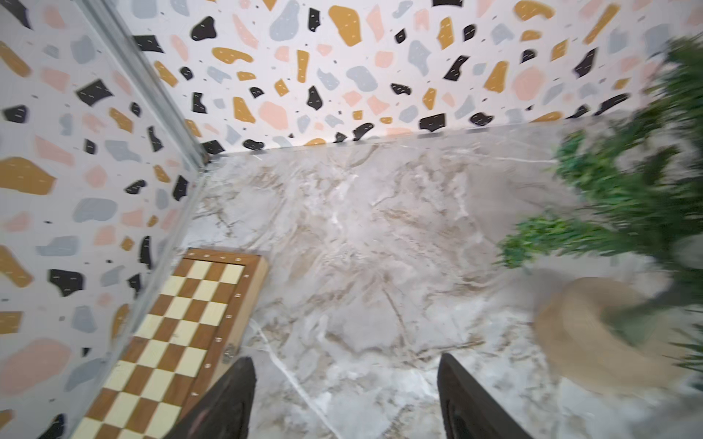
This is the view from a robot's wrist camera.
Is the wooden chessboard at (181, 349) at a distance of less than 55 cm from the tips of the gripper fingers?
Yes
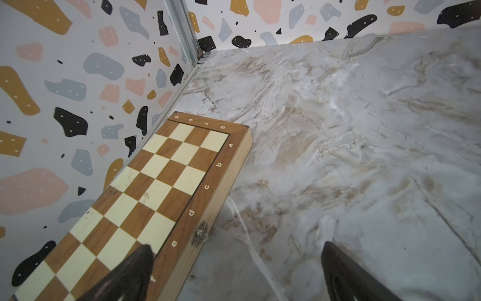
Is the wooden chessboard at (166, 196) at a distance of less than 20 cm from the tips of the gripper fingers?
Yes
